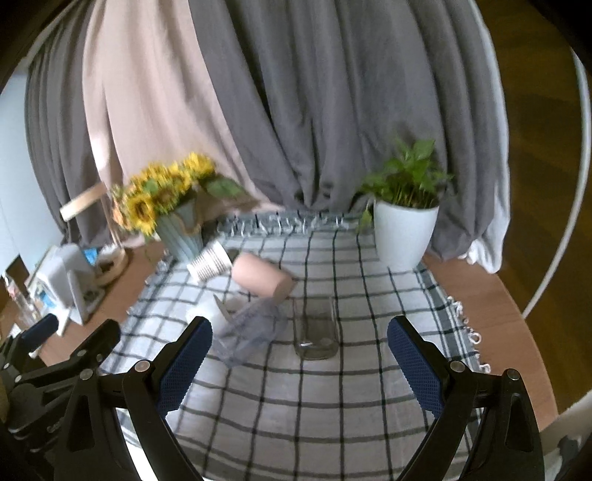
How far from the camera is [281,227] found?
25.15 inches

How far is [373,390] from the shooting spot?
0.886 feet

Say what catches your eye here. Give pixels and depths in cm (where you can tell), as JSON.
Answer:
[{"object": "ribbed white cup", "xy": [211, 265], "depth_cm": 48.6}, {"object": "checked cloth", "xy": [281, 403], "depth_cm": 27.0}, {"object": "pink cup", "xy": [263, 278], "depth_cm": 41.3}, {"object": "clear plastic cup", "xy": [252, 331]}]

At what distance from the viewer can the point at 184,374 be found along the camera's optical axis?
78mm

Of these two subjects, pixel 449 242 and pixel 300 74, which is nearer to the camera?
pixel 300 74

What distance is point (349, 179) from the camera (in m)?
0.521

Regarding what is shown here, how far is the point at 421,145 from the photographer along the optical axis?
1.239ft

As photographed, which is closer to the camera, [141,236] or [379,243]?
[379,243]

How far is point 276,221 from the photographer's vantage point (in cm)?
63.7

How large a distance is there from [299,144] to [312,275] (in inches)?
12.35

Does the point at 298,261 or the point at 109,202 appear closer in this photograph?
the point at 298,261

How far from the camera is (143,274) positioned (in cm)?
55.9

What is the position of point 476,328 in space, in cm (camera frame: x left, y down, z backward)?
(-33.2, 13.8, -31.5)

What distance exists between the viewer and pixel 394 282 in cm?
44.2

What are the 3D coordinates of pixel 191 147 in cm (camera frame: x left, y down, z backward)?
(29.4, -29.4, -52.6)

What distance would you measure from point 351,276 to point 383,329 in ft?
0.478

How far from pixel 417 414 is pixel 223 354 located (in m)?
0.292

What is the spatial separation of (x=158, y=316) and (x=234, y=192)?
35.3cm
